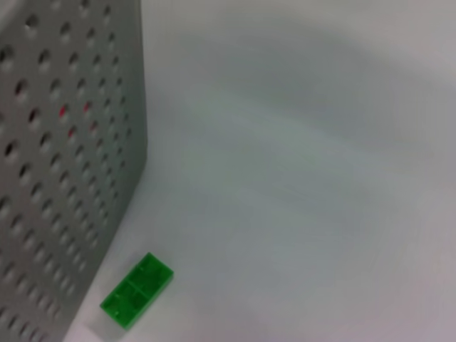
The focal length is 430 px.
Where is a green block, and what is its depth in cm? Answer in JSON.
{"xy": [146, 281], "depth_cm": 19.9}
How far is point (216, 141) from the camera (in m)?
0.250
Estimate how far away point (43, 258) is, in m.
0.136
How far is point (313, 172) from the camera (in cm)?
24.5
